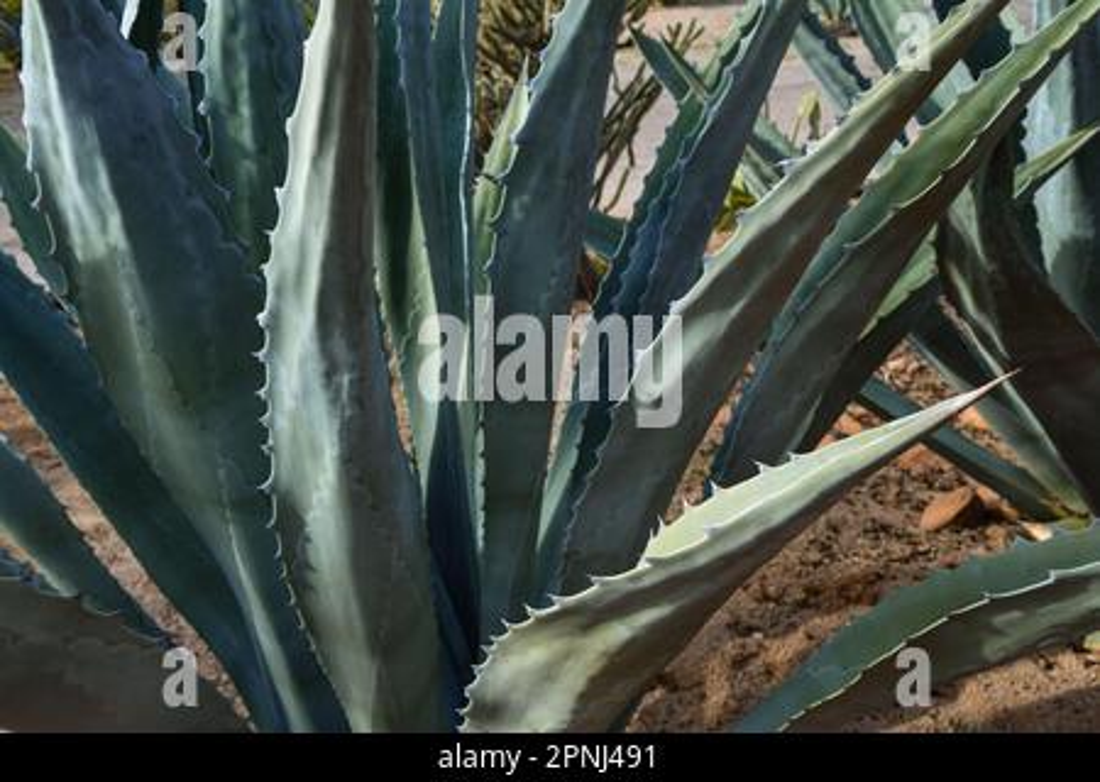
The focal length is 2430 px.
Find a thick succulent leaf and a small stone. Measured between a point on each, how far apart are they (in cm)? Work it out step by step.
Thick succulent leaf: pixel (666, 595), depth ≈ 193.7 cm
Small stone: pixel (954, 511), depth ≈ 315.3 cm
Difference across the image ≈ 43.2 cm
Depth difference = 315.3 − 193.7 = 121.6 cm
Straight-line distance = √(difference across the image² + depth difference²) = √(43.2² + 121.6²) = 129.0 cm
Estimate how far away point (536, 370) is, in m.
2.212
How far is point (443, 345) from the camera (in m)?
2.303
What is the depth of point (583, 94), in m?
2.227
